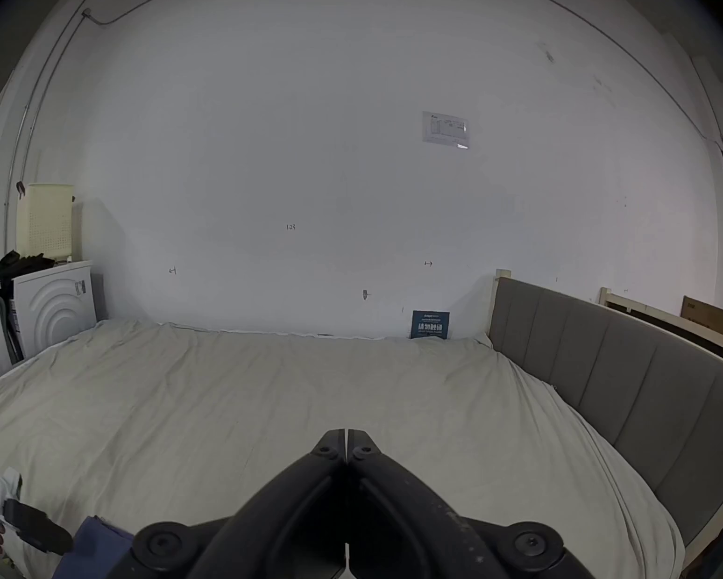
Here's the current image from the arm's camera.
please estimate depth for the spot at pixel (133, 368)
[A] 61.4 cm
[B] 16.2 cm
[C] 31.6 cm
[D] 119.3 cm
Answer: [A] 61.4 cm
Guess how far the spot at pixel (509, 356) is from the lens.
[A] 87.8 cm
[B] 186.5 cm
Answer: [A] 87.8 cm
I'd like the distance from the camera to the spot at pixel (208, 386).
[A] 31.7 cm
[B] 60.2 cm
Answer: [B] 60.2 cm
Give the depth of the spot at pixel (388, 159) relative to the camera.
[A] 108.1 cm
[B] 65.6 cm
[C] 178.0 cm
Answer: [A] 108.1 cm
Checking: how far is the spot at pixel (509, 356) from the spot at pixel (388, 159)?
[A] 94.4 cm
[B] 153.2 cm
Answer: [A] 94.4 cm
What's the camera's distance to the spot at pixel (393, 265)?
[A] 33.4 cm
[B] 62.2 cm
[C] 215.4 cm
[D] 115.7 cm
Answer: [D] 115.7 cm
